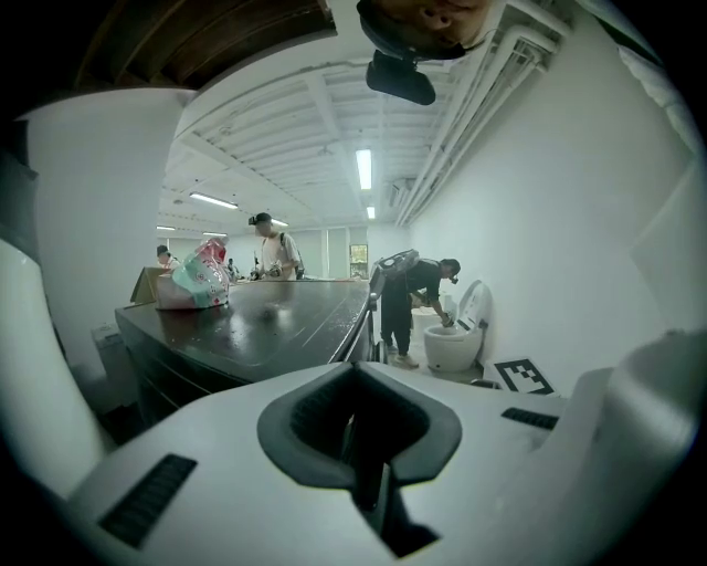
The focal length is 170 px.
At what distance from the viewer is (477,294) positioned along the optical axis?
1.877 metres

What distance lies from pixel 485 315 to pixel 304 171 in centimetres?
388.8

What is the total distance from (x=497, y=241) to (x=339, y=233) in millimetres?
3885

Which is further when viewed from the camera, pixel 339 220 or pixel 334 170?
pixel 339 220

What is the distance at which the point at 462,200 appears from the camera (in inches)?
93.45

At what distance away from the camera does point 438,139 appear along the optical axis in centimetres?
175.1

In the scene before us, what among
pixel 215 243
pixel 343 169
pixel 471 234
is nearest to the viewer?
pixel 215 243

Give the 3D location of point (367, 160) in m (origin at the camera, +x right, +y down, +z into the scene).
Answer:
(0.240, -1.978, 2.389)

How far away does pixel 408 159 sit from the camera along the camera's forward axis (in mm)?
2409

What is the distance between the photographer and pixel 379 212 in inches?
179.76

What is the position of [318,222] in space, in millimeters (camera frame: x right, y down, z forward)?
(-1000, -1727, 4714)

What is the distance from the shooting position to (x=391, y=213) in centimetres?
449.3

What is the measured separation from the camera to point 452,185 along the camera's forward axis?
8.641 feet

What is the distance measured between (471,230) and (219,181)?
4.982 meters

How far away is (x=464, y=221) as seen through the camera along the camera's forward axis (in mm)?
2353

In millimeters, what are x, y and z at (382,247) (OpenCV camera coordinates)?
(882, -1007, 4800)

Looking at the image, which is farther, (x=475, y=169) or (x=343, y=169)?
(x=343, y=169)

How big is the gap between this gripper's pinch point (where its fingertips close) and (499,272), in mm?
2186

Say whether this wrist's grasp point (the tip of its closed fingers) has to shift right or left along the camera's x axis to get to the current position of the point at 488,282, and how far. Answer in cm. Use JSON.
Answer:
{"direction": "right", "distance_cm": 167.9}

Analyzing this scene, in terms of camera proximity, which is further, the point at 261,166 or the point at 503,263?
the point at 261,166

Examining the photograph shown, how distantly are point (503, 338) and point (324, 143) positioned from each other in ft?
11.341

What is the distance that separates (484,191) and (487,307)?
154.1cm

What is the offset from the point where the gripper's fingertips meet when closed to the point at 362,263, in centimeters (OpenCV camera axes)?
(28.6, -56.4, 466.9)

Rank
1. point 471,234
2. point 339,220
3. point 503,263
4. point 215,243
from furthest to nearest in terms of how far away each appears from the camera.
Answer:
point 339,220 > point 471,234 > point 503,263 > point 215,243

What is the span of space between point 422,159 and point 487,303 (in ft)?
8.096

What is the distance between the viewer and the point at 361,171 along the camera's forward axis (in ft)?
9.043

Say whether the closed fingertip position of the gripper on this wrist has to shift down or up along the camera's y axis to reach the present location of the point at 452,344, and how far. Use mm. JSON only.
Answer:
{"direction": "down", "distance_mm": 708}
